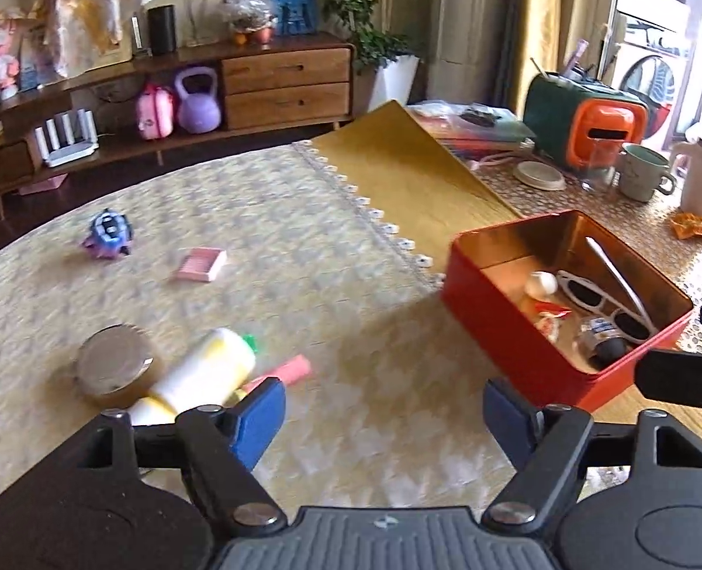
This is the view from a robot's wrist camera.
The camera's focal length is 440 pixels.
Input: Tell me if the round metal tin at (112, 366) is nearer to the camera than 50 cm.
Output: yes
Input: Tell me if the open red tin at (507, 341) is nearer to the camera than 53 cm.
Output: yes
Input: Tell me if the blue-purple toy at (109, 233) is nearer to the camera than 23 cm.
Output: no
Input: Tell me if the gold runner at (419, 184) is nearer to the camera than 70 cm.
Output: yes
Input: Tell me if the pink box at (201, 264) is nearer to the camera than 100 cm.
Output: yes
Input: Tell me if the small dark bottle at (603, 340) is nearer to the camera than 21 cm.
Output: no
